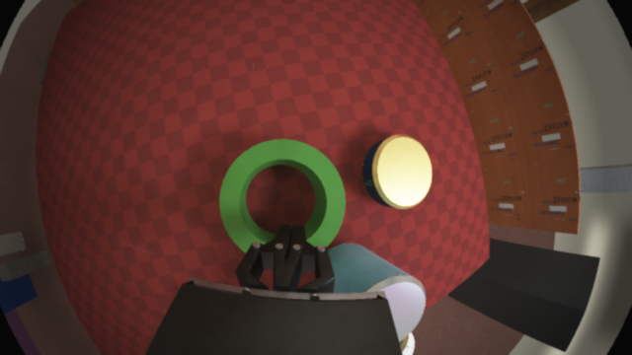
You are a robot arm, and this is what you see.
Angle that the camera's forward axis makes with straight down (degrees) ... 12
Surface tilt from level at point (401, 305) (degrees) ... 0
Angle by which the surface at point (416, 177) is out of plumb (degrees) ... 90
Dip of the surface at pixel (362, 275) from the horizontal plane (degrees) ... 90
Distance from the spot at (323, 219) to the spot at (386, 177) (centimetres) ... 8
